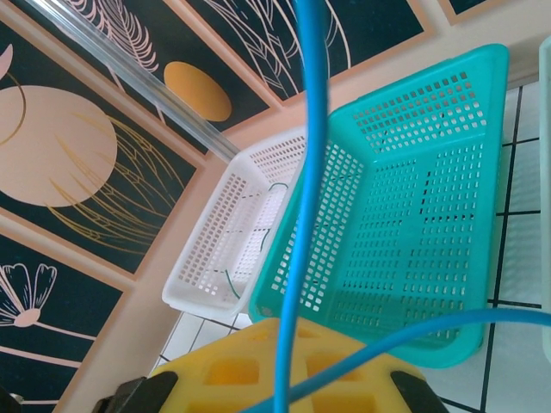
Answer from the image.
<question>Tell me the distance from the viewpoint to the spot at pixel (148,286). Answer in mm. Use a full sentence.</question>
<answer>Relative to the camera, the spot at pixel (148,286) sits at a depth of 790 mm.</answer>
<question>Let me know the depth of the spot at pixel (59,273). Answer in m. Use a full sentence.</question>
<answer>Measured from the camera, the spot at pixel (59,273) is 0.685 m away.</answer>
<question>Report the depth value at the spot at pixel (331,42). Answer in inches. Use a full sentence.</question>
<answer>Relative to the camera, the spot at pixel (331,42) sits at a depth of 21.3 in.</answer>
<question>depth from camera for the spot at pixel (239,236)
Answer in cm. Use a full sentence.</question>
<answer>Looking through the camera, the spot at pixel (239,236) is about 72.9 cm away.</answer>
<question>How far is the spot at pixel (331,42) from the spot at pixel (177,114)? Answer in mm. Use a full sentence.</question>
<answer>The distance of the spot at pixel (331,42) from the spot at pixel (177,114) is about 455 mm.</answer>
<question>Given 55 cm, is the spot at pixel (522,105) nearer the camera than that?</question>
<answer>Yes.</answer>
